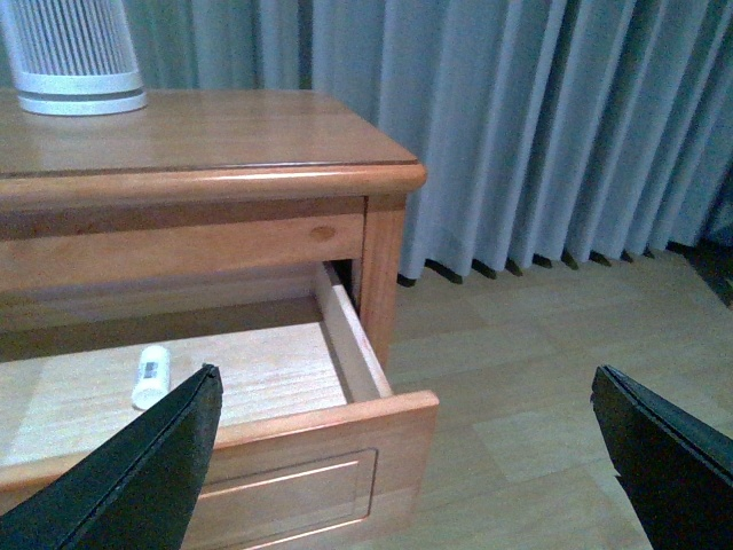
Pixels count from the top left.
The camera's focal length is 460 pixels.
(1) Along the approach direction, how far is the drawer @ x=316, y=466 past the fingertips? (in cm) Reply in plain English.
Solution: 10.8 cm in the pointing direction.
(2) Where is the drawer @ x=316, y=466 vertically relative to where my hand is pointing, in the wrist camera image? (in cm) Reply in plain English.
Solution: Target offset 16.8 cm down.
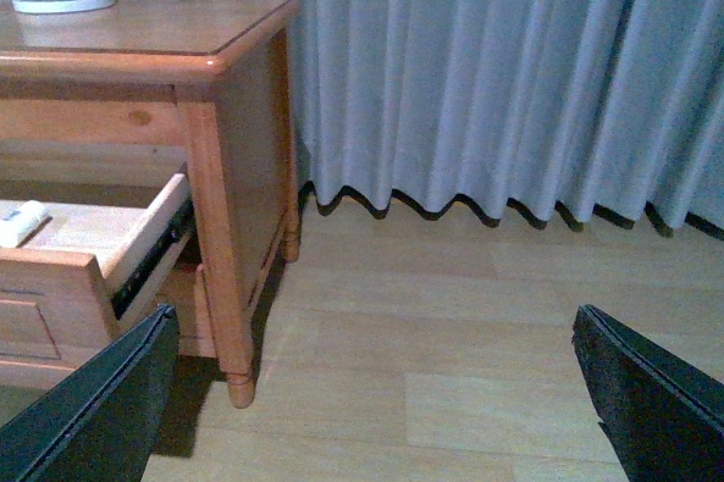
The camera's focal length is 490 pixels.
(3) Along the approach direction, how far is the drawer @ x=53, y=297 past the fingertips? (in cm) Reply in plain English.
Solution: 19.6 cm in the pointing direction.
